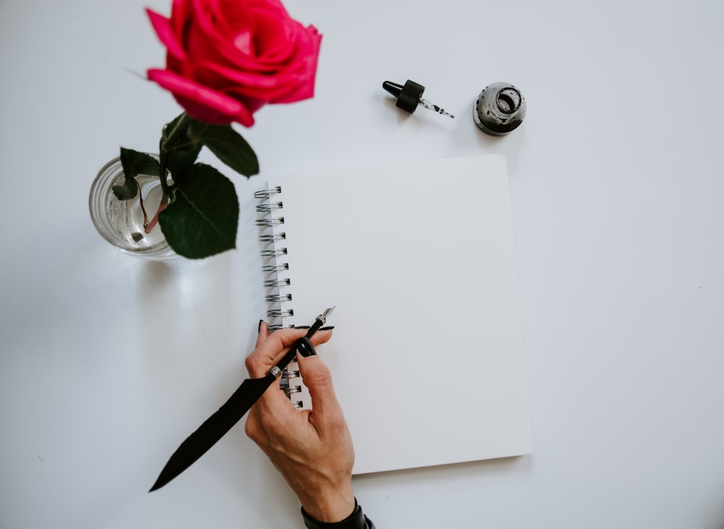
A gripper closing on the ink bottle at [499, 109] needs an opening of about 3.6 centimetres.
Width-wise, the spiral notebook at [405, 305] comes in at 19.3 centimetres.
End to end, the black dip pen at [232, 411] spans about 16.7 centimetres.
The physical width of the metal spiral binding at [276, 275] comes out to 1.5 centimetres.
From the lens, the black sleeve cuff at [344, 524] is about 37.8 centimetres away.
The camera is separated from the black dip pen at [232, 411] by 35.8 centimetres.
